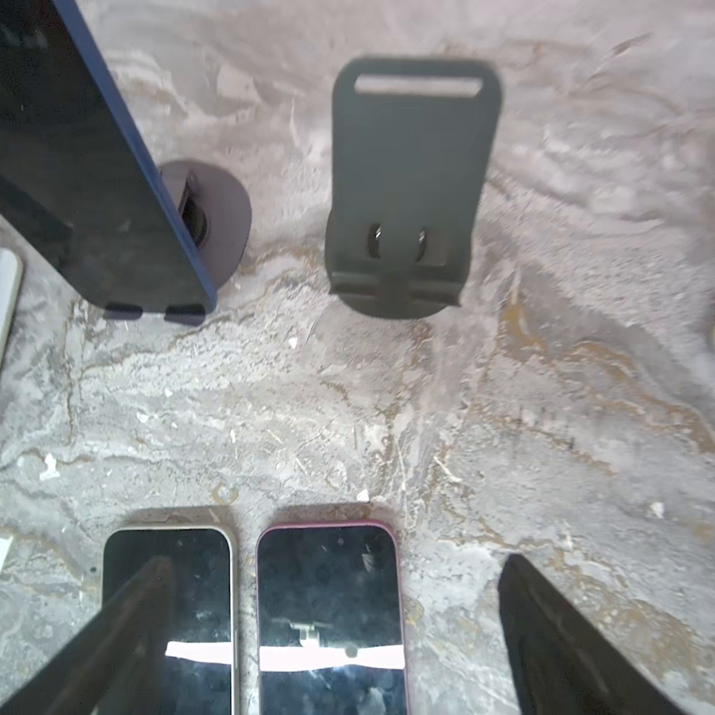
1. Is the cream-edged phone near (206, 594) closer to the left or right edge of the photo? Format: JSON
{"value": "left"}
2. Which side edge of the image is the cream-edged phone near (206, 594) close to, right or left? Format: JSON
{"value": "left"}
